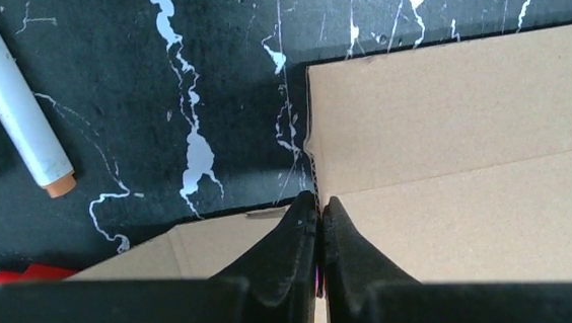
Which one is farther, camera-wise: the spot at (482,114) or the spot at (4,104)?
the spot at (482,114)
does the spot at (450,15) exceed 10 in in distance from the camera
no
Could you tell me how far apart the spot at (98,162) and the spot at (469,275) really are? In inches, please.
7.0 in
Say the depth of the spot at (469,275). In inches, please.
8.4 in
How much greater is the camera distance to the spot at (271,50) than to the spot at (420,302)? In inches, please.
5.2 in
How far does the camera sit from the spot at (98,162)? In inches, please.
7.0 in
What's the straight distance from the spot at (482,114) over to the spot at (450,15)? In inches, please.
1.8 in
